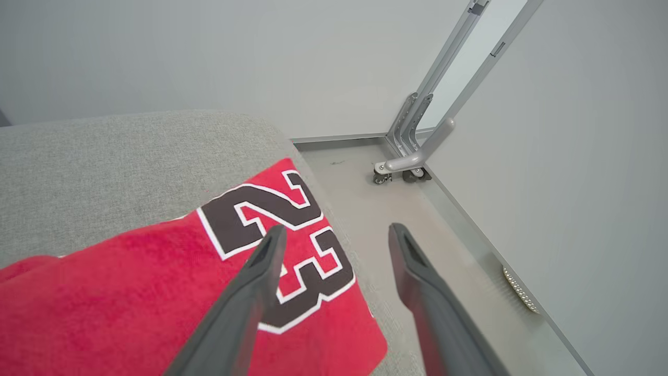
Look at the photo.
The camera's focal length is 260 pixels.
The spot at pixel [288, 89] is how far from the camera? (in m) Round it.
0.60 m
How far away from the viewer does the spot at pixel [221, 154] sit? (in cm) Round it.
27 cm
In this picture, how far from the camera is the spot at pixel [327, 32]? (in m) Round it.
0.52 m
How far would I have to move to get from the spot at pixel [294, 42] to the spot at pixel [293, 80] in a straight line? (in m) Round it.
0.09 m
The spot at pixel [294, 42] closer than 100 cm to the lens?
yes
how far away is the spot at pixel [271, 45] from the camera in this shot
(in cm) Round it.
50 cm
